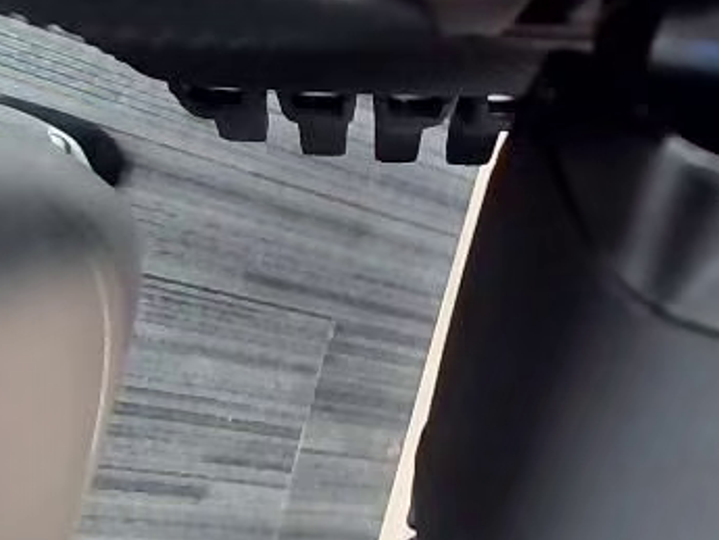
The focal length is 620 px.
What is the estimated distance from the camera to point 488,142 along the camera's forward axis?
0.110 metres

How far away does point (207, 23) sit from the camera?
5.3cm

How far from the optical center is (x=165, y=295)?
1.906 feet

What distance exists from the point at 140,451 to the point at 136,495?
4.2 centimetres

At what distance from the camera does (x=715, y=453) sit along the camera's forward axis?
0.044 metres

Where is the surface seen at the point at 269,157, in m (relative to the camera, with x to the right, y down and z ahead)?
(-0.087, -0.109, 0.596)

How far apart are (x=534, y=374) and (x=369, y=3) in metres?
0.032

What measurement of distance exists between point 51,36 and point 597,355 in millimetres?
587

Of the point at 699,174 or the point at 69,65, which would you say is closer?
the point at 699,174

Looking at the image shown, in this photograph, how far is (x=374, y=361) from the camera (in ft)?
2.168

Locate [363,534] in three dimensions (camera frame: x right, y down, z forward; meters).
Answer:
(0.005, 0.284, 0.684)

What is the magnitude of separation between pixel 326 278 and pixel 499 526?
0.578 meters

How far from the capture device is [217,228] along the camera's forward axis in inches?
23.16

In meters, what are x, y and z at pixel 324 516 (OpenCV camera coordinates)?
(-0.037, 0.257, 0.665)

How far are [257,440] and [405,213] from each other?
275mm

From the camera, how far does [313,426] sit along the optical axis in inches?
25.50

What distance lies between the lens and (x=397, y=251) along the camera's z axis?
653 millimetres

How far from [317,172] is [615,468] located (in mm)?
581

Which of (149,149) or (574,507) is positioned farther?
(149,149)

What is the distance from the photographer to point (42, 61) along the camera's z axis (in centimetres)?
52.0
